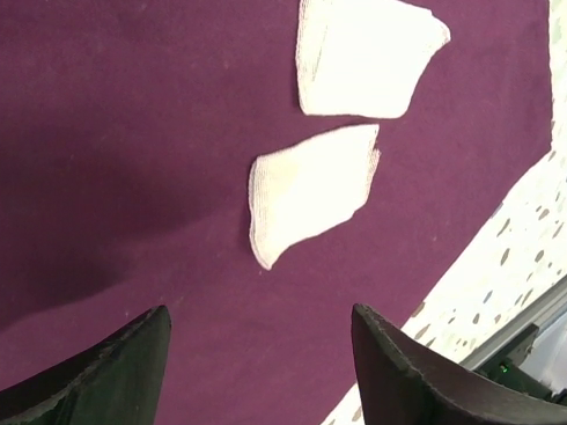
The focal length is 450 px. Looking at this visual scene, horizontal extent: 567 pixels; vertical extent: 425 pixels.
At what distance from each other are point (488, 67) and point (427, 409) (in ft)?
0.74

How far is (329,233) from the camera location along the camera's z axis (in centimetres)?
22.5

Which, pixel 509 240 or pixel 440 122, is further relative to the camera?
pixel 509 240

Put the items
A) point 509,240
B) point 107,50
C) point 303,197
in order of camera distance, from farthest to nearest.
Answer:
1. point 509,240
2. point 303,197
3. point 107,50

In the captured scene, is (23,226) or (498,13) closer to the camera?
(23,226)

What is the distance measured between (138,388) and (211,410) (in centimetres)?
13.0

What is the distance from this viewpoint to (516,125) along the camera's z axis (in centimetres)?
30.0

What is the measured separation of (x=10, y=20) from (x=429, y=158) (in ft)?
0.68

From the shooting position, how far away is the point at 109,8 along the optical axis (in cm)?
12.2

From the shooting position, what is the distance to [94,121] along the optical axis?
0.430 feet

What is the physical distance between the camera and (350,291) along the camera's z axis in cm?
26.1

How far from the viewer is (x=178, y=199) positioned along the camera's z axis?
16.1 cm

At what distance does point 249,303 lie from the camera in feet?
0.69

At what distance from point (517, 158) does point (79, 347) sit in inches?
11.97

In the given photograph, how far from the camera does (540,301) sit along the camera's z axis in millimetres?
570

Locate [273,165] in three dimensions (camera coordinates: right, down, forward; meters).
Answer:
(-0.004, -0.018, 0.179)

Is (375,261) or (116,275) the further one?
(375,261)

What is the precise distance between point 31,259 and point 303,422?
0.736 ft

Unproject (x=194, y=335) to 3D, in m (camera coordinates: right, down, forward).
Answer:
(-0.039, 0.054, 0.196)

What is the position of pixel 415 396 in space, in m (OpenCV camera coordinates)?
(0.024, 0.034, 0.080)

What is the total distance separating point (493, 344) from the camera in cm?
51.3

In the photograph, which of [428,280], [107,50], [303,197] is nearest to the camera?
[107,50]

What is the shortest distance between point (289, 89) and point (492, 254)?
0.29m
